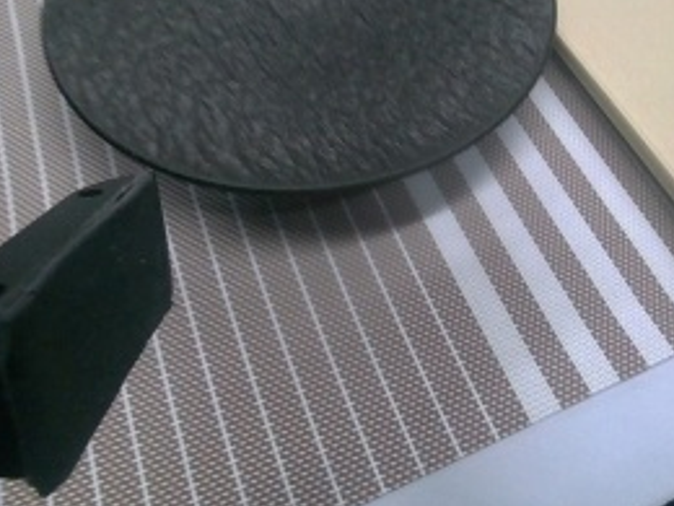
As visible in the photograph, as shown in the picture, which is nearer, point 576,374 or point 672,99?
point 576,374

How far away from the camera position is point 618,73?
23.1 cm

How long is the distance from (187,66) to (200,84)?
0.041 ft

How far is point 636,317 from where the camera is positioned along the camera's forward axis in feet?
0.613

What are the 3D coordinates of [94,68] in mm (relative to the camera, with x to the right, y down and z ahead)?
(-91, -70, 223)

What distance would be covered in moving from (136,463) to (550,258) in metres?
0.152

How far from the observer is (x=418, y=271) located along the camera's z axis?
0.198 m

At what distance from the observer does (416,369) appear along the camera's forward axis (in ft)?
0.599

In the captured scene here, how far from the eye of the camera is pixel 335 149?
20.1 centimetres

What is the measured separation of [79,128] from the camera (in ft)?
0.762

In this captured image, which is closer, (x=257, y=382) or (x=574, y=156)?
(x=257, y=382)

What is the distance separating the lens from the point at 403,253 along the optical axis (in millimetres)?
202

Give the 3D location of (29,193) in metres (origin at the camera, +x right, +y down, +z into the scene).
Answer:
(-0.112, -0.022, 0.219)

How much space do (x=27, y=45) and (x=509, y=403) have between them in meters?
0.245

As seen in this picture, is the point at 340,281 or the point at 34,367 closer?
the point at 34,367

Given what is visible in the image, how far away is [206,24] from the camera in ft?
0.800

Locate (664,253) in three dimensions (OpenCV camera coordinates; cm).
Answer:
(12.2, 0.0, 19.7)

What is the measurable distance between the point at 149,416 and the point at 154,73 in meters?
0.130

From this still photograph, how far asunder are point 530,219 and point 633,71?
3.56 inches

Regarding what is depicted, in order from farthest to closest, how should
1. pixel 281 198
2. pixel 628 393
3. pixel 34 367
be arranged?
pixel 281 198 → pixel 628 393 → pixel 34 367

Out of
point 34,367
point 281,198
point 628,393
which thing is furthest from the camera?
point 281,198

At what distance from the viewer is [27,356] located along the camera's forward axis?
66 millimetres

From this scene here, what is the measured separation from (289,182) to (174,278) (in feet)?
0.170
